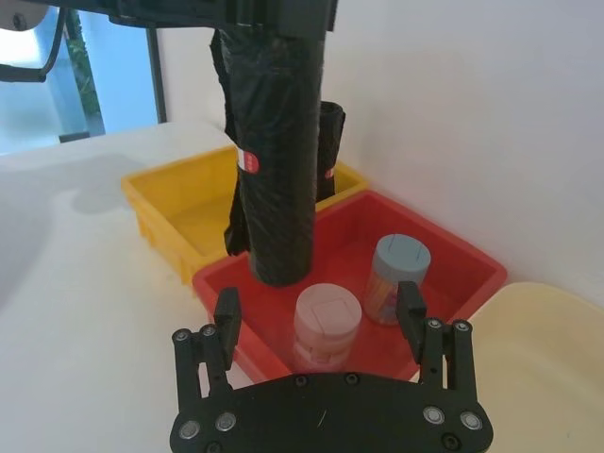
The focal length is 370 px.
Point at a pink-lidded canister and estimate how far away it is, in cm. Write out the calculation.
Pixel: (327, 310)
Opposite edges: (294, 326), (357, 328)
Size in the image = √((357 − 294)² + (328 − 326)²) = 63 px
Actual size ≈ 4.6 cm
Depth = focal length × actual size ÷ size in the image = 370 × 4.6 ÷ 63 = 27.0 cm
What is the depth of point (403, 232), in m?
0.41
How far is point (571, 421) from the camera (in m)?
0.31
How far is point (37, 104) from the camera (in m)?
2.00
